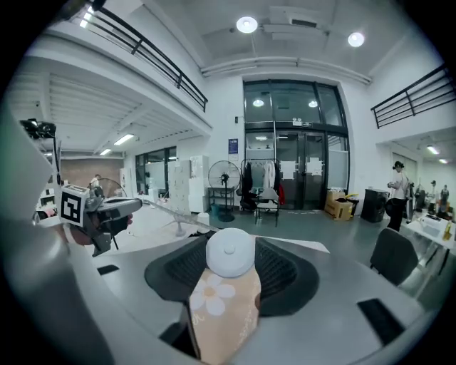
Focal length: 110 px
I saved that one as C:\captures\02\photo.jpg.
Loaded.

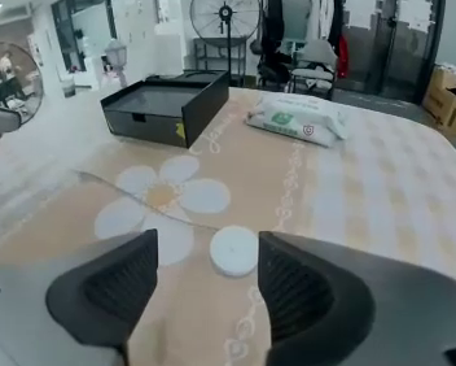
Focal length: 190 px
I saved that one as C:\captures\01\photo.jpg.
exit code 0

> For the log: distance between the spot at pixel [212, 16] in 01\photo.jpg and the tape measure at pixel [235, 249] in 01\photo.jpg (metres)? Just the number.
3.05
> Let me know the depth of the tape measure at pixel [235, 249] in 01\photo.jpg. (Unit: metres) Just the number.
0.20
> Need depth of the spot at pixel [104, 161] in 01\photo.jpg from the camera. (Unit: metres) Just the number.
0.31
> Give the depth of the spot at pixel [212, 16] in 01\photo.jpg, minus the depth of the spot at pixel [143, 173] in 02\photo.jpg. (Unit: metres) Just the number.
-2.39
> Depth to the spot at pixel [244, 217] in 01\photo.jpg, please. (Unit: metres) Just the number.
0.24
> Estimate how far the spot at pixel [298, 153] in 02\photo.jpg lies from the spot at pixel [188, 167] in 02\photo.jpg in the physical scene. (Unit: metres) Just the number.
3.35
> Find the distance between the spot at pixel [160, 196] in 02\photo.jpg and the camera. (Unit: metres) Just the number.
4.23
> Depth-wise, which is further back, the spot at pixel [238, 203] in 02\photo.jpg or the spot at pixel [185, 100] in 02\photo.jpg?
spot at pixel [238, 203] in 02\photo.jpg
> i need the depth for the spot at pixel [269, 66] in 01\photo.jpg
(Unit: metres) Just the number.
2.37
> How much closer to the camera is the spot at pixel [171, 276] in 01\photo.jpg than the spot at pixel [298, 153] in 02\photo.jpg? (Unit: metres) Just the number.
2.72
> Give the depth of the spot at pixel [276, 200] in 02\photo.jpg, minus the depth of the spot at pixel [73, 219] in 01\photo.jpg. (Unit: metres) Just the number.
2.25
